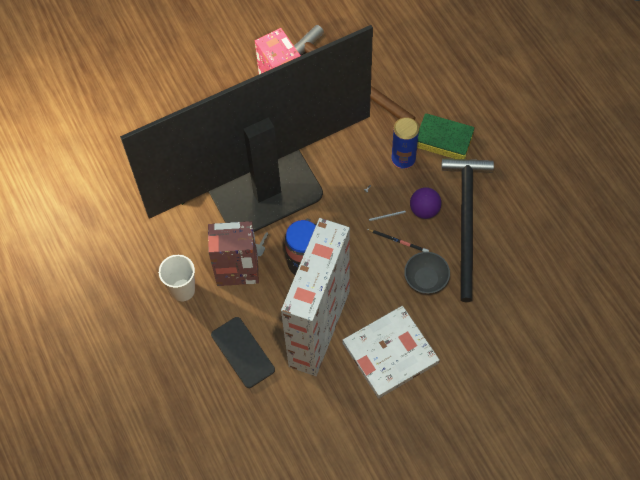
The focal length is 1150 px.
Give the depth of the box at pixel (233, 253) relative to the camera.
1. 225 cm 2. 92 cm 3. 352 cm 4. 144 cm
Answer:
1
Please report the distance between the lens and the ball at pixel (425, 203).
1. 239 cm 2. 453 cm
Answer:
1
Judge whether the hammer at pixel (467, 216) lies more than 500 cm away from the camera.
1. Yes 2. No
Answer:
2
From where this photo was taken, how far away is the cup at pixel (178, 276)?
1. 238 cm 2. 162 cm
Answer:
1
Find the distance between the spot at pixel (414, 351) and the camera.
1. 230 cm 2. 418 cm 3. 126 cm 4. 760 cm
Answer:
1
